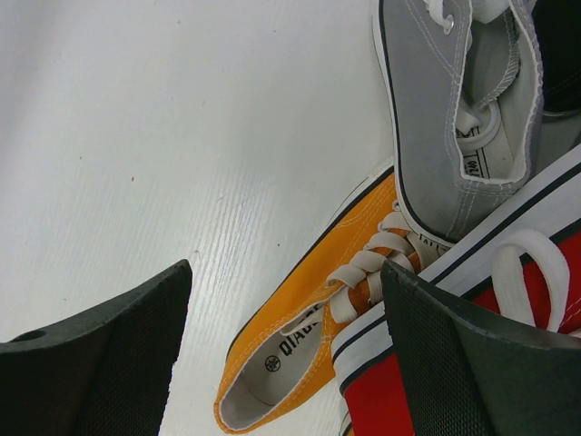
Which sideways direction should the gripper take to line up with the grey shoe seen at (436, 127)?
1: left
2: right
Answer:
2
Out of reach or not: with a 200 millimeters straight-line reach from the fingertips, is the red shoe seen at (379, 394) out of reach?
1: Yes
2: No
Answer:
2
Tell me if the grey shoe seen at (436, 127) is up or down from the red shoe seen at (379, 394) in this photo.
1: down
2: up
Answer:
2
